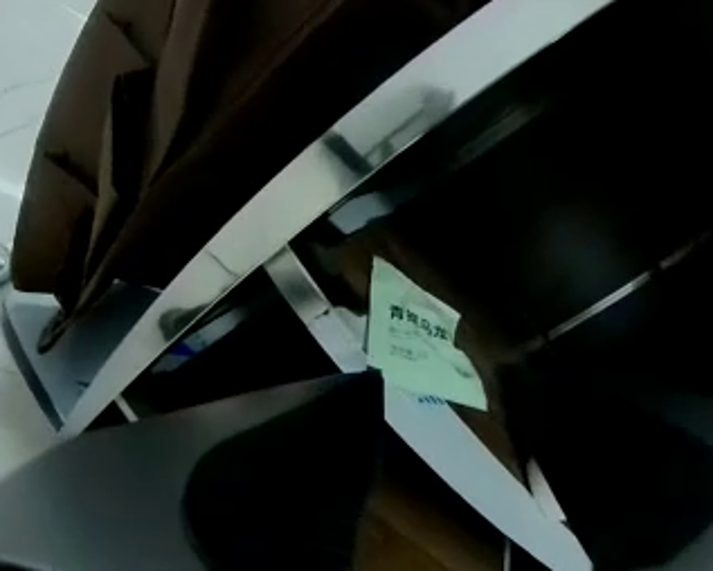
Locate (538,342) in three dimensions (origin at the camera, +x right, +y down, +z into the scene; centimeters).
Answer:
(32.0, 11.6, 56.4)

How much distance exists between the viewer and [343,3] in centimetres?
11.5

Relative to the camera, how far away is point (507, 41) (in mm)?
87

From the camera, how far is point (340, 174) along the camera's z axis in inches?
5.20

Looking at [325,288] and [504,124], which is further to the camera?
[504,124]

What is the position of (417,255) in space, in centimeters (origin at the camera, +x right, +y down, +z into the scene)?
(5.6, -2.8, 31.5)

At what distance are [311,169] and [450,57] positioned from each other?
7.1 centimetres

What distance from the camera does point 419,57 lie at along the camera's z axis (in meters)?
0.10

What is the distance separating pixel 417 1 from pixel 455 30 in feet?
0.16

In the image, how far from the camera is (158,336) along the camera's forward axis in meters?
0.22

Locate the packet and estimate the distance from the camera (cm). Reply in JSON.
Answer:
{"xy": [419, 338], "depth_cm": 21.7}

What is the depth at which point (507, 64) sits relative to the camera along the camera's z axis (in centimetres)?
9.0

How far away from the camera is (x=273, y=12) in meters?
0.13

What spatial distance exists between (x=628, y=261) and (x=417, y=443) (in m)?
0.50

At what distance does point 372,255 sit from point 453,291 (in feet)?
0.43

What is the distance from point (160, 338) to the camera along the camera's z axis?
223 mm

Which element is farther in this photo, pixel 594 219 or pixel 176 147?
pixel 594 219

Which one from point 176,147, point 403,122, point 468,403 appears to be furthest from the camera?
point 468,403
